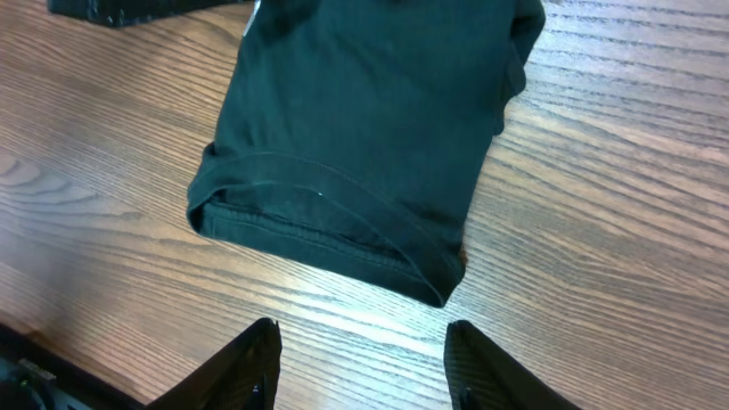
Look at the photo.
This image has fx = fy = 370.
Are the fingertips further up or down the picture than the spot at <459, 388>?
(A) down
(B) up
(B)
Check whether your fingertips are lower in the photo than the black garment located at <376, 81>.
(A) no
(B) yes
(B)
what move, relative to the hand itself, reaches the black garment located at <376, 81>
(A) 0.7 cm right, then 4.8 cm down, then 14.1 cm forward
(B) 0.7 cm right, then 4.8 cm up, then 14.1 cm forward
(B)
